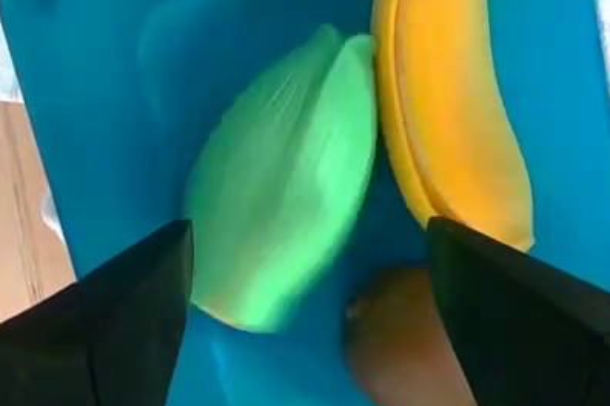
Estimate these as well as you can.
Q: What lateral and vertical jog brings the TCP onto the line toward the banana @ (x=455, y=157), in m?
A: 0.040m right; 0.007m up
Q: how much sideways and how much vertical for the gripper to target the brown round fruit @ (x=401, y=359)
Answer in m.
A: 0.029m right; 0.053m down
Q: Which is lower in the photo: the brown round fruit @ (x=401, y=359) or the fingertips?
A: the brown round fruit @ (x=401, y=359)
